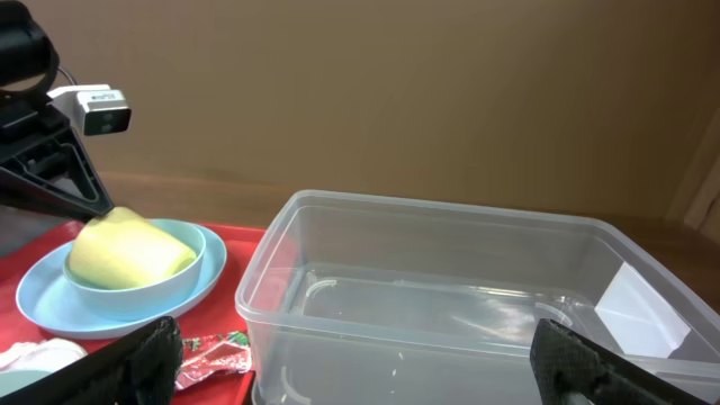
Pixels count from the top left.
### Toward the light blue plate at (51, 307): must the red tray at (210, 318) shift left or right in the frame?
left

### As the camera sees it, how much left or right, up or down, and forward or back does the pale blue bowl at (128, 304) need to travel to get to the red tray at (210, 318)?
right: 6 cm; down: 2 cm; forward: 2 cm

